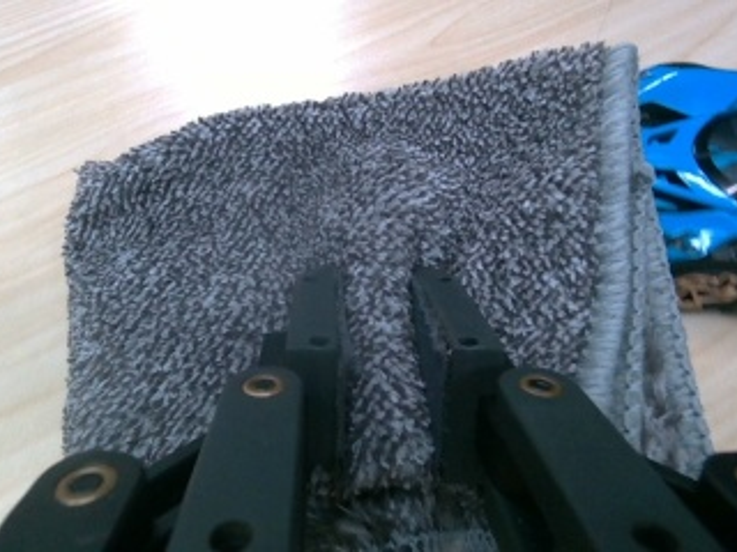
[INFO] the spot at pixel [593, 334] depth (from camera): 9.6 centimeters.
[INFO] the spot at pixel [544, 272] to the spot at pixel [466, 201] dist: 2.5 centimeters.
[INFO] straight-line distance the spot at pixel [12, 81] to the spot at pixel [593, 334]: 20.3 centimeters.
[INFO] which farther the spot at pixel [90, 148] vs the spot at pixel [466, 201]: The spot at pixel [90, 148].
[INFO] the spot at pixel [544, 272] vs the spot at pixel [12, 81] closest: The spot at pixel [544, 272].
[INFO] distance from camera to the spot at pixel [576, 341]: 9.5 centimeters.
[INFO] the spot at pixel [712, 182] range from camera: 12.9 centimeters.
